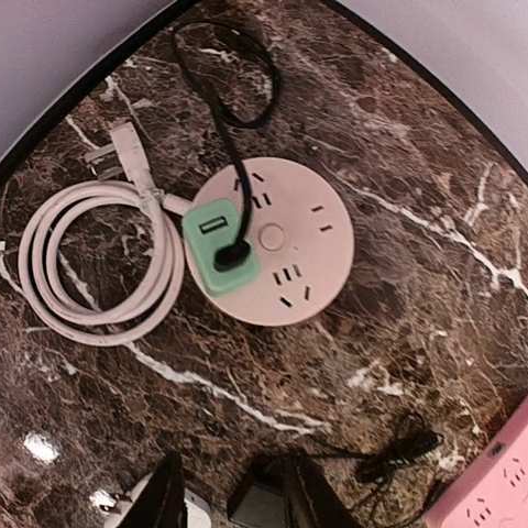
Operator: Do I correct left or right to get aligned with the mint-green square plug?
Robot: left
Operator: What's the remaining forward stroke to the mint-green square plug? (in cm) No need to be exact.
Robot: 10 cm
